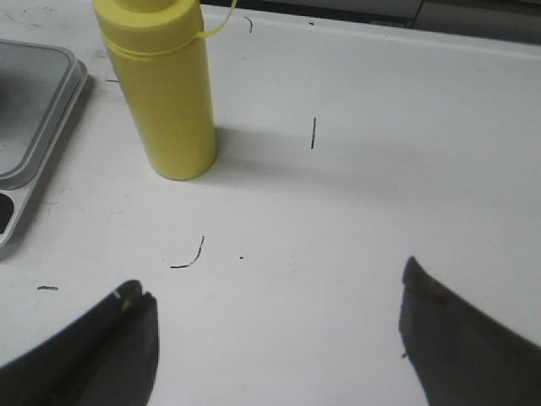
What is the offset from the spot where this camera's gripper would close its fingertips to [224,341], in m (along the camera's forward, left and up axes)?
(0.189, 0.035, -0.076)

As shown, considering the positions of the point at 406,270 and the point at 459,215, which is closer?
the point at 406,270

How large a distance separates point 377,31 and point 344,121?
13.7 cm

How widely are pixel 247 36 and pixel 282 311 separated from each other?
0.996 ft

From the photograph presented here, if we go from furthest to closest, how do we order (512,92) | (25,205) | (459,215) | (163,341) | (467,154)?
(512,92) → (467,154) → (459,215) → (25,205) → (163,341)

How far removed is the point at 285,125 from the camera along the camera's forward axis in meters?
0.406

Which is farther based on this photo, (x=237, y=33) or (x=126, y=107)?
(x=237, y=33)

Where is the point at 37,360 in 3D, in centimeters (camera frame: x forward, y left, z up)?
(7.5, 4.1, -3.0)

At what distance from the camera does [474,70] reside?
45.5 cm

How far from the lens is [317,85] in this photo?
43.4 centimetres

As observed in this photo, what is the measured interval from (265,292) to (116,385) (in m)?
0.239

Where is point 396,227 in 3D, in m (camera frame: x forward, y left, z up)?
(0.358, -0.110, -0.029)

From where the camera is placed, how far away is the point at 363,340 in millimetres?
310

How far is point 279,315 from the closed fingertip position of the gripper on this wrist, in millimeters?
209

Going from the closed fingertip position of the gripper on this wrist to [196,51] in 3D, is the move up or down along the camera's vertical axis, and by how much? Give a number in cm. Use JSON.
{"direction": "up", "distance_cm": 12.1}

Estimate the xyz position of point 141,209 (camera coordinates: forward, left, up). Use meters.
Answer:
(0.355, 0.108, -0.014)

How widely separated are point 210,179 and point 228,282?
0.096m

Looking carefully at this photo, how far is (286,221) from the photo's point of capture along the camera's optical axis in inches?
14.01

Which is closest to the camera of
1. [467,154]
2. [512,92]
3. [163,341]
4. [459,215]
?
[163,341]

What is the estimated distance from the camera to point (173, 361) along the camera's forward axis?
0.298 meters

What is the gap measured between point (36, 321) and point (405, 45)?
44.4 centimetres

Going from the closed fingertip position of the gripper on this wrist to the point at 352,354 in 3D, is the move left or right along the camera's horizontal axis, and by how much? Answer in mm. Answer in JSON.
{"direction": "right", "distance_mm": 59}

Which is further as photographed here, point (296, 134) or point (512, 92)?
point (512, 92)

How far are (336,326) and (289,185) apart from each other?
0.127 metres

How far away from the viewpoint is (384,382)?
297 mm

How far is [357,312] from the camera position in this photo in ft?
1.049

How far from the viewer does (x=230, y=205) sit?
361 millimetres
